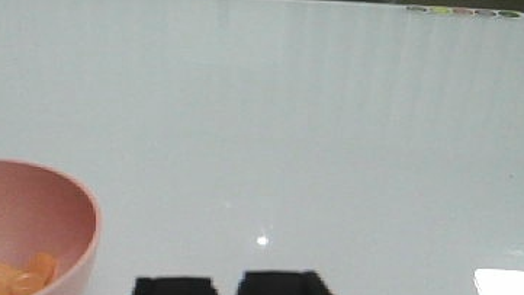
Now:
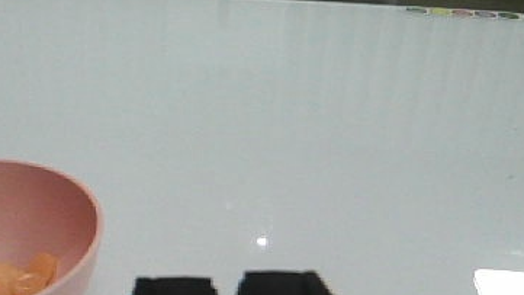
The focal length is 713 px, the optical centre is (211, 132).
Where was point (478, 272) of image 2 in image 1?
[478, 271]
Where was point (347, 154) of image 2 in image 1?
[347, 153]
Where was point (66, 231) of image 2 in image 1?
[64, 231]
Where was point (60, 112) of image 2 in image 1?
[59, 111]
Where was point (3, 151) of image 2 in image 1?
[2, 150]
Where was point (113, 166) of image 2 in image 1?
[113, 165]
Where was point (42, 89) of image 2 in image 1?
[42, 88]
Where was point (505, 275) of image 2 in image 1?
[506, 274]
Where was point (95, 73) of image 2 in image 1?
[94, 72]
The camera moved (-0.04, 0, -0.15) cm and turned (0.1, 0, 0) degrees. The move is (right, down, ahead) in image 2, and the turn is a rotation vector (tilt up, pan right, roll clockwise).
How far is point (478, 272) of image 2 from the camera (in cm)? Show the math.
Same point in image 1: (478, 271)
Lens distortion: small
Without the rotation = (478, 271) rotated by (-0.1, 0, 0) degrees = (478, 272)
Disparity in x = 478 - 478 = 0 px, too small to triangulate
Depth by eye ≈ 42.1 cm
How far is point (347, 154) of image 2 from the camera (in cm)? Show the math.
Same point in image 1: (347, 153)
Lens distortion: small
Without the rotation = (347, 153) rotated by (-0.1, 0, 0) degrees = (347, 154)
Disparity in x = 347 - 347 = 0 px, too small to triangulate
Depth by eye ≈ 54.0 cm
